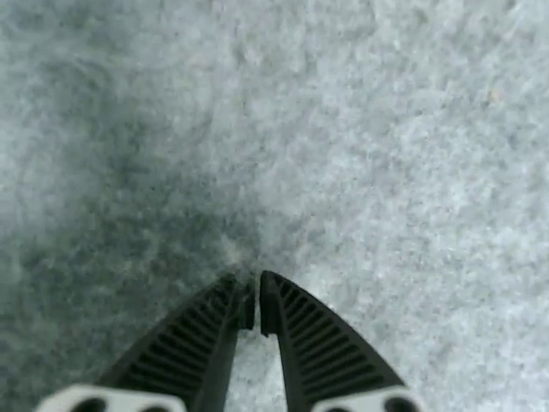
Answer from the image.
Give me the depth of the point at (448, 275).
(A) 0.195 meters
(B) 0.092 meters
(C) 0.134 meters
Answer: (C) 0.134 meters
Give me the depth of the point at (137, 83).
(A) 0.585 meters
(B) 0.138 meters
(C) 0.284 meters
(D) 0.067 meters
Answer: (B) 0.138 meters
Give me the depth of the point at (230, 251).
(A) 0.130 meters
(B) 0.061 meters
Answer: (A) 0.130 meters
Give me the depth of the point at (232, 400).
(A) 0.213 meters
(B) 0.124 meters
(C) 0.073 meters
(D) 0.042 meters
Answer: (B) 0.124 meters
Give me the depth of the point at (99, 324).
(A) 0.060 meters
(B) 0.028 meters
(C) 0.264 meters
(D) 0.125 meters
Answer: (D) 0.125 meters
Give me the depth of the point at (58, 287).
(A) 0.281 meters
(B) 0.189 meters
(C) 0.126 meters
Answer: (C) 0.126 meters
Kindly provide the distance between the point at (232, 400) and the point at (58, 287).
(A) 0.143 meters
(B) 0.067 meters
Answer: (B) 0.067 meters
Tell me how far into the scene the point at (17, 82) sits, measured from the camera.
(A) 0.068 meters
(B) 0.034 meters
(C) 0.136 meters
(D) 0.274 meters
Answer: (C) 0.136 meters
